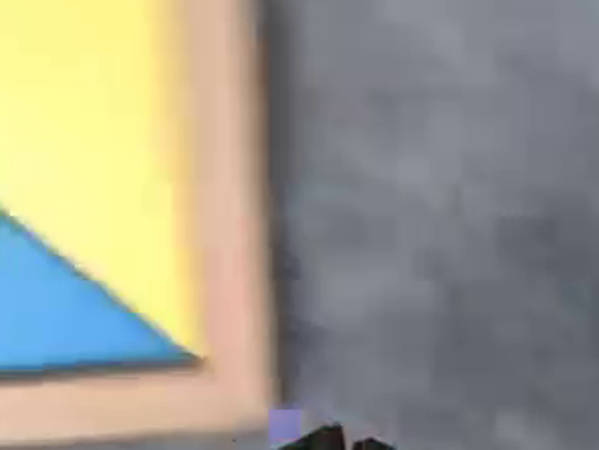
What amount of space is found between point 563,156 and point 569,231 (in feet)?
0.039

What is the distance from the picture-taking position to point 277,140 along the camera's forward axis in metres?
0.142

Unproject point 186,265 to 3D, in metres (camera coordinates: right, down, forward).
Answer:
(-0.017, 0.006, 0.139)

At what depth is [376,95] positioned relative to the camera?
14.0cm

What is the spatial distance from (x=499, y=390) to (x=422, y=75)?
0.172 feet

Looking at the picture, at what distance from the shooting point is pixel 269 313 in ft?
0.480

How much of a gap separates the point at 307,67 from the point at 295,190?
1.9cm

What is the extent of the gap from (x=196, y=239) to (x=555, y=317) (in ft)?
0.191

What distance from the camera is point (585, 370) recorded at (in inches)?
5.71

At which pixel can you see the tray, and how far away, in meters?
[234, 130], 0.135 meters

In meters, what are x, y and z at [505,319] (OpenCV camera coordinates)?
(0.033, 0.015, 0.145)

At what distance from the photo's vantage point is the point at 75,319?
14.3cm

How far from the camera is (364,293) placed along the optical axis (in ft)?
0.479

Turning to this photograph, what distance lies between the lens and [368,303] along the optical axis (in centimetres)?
14.6

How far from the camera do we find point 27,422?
0.146 metres
